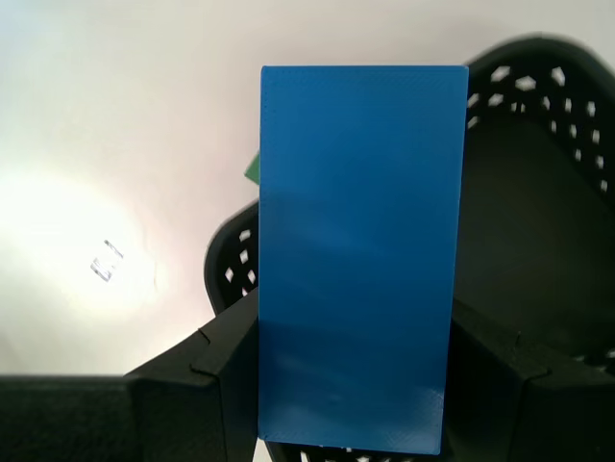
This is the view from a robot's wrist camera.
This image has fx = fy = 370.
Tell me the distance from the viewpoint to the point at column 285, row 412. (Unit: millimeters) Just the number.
81
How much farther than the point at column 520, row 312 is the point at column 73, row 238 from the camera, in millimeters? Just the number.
97
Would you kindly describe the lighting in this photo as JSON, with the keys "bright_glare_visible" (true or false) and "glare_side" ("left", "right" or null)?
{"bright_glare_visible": true, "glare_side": "left"}
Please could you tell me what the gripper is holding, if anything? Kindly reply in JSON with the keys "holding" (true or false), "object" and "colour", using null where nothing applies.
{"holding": true, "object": "rectangular block", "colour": "blue"}
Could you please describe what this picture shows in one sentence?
A gripper with dark jaws holds a blue rectangular block over a black basket with holes in its sides, on a pale surface with a bit of something green showing behind the block.
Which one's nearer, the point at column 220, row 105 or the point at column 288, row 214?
point at column 288, row 214
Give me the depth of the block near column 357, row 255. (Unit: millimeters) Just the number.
76
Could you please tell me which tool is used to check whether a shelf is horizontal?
A spirit level
